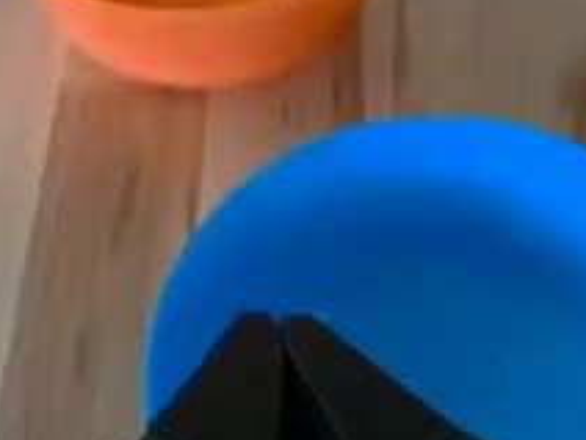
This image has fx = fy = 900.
What distance separates point [114, 330] from point [349, 48]?
a) 5.4 cm
b) 11.0 cm
b
Which would the camera see as farther away: point [349, 48] or point [233, 416]?
a) point [349, 48]
b) point [233, 416]
a
Do you think point [139, 253] or point [449, 31] is closer to the camera?
a) point [449, 31]
b) point [139, 253]
b
